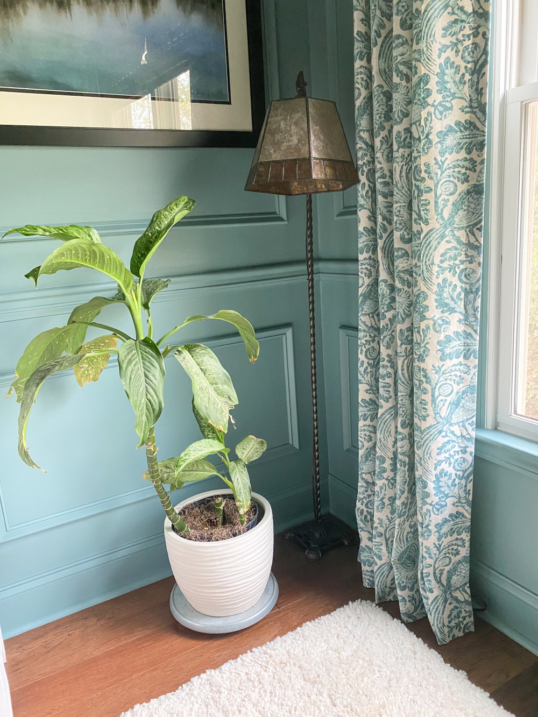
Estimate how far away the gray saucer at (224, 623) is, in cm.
165.2
